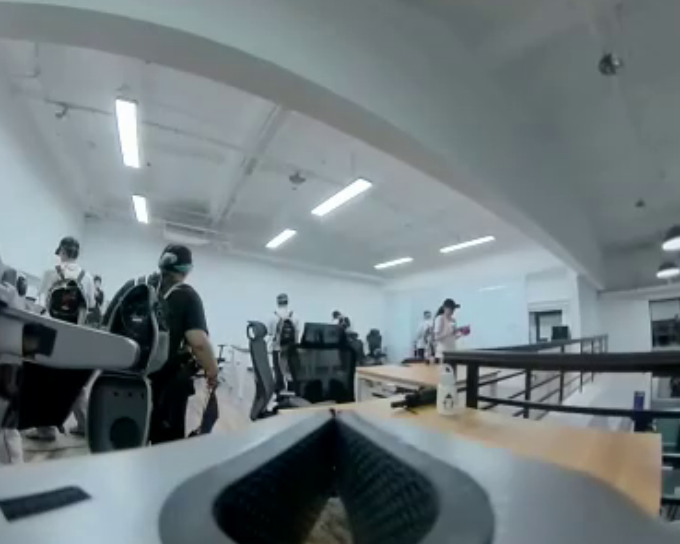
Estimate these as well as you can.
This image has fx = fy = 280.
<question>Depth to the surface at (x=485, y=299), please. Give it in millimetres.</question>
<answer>The depth of the surface at (x=485, y=299) is 5250 mm.</answer>
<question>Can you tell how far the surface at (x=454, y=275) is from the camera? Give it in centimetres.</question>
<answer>The surface at (x=454, y=275) sits 570.4 cm from the camera.</answer>
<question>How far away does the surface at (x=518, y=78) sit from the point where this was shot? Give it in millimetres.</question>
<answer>The range from the camera to the surface at (x=518, y=78) is 2182 mm.</answer>
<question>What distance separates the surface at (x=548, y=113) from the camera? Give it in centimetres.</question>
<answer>Relative to the camera, the surface at (x=548, y=113) sits at a depth of 251.8 cm.</answer>
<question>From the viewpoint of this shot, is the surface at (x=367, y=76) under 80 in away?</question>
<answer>Yes.</answer>
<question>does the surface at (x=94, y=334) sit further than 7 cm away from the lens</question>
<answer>Yes.</answer>
